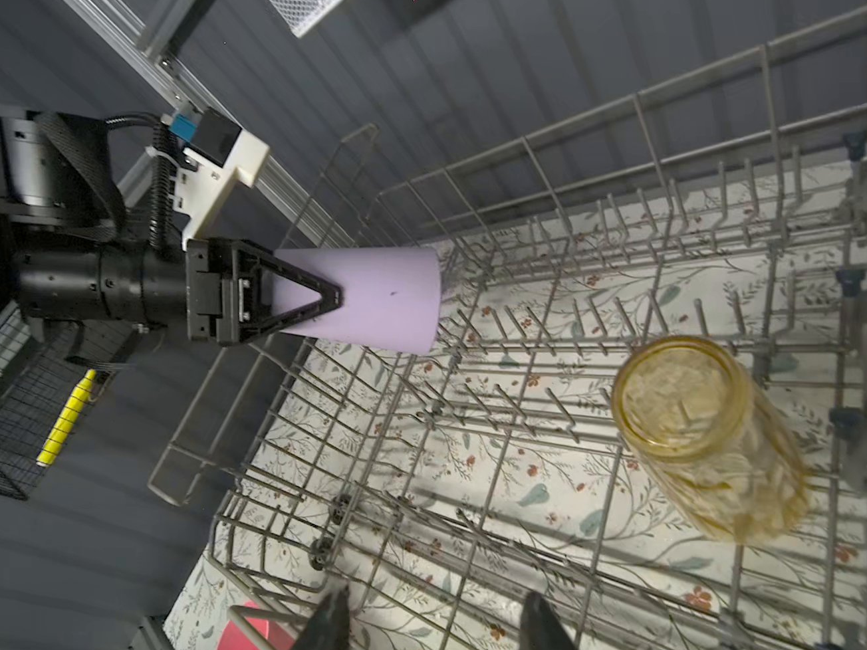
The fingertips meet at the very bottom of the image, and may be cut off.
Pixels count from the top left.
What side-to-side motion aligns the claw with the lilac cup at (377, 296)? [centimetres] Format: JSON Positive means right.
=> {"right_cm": -4.9}
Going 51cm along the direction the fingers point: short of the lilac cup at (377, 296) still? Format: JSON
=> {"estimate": false}
